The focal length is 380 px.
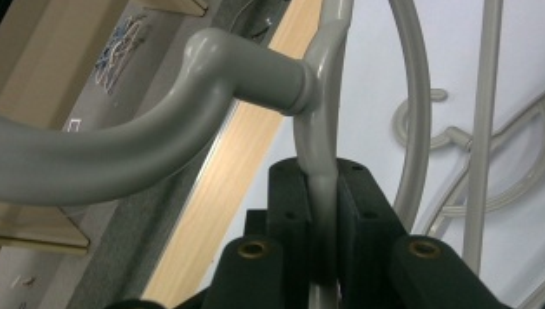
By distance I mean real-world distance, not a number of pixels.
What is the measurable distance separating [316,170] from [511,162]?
0.893ft

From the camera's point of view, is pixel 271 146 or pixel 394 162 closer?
pixel 394 162

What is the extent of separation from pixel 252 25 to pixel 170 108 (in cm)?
157.2

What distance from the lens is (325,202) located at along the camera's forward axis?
0.319 ft

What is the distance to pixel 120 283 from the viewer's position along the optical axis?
1529 millimetres

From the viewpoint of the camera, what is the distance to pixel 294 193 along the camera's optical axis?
9.1 centimetres

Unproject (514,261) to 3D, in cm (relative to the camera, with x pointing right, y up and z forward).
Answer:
(18.5, -8.2, 27.9)

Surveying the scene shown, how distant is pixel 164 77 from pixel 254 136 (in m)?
1.442

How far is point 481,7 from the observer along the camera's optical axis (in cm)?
35.5

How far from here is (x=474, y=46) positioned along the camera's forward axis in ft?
1.142

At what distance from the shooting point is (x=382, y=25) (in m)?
0.412

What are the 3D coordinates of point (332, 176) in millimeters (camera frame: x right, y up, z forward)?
(16, -6, 101)

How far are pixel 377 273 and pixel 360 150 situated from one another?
30.9cm

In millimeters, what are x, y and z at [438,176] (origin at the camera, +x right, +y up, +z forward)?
(147, -19, 329)

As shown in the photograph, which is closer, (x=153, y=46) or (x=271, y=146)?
(x=271, y=146)

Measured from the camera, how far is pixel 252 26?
1.554 meters

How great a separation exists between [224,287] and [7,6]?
4.988ft

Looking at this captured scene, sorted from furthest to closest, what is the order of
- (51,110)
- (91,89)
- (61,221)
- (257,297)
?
(91,89) > (61,221) > (51,110) > (257,297)

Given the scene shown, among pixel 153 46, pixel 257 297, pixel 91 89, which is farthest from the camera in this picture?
pixel 91 89

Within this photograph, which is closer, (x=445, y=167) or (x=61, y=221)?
(x=445, y=167)

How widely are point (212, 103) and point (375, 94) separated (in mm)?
338

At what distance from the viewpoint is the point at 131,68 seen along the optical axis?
1.977 m

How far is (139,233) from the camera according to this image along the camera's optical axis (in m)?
1.557
